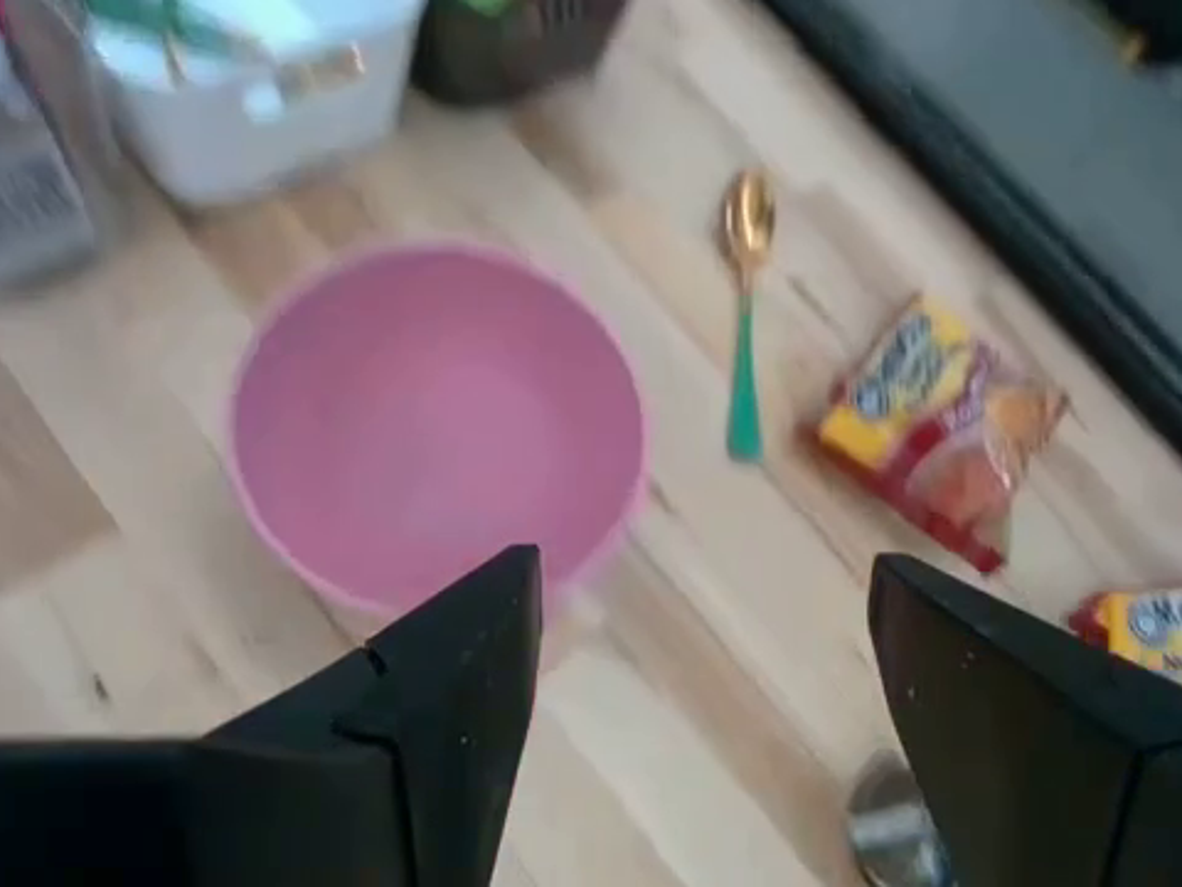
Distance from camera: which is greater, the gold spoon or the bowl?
The gold spoon.

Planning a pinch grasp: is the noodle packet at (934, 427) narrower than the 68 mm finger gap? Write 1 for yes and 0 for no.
0

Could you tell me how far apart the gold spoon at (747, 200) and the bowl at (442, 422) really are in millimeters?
223 mm.

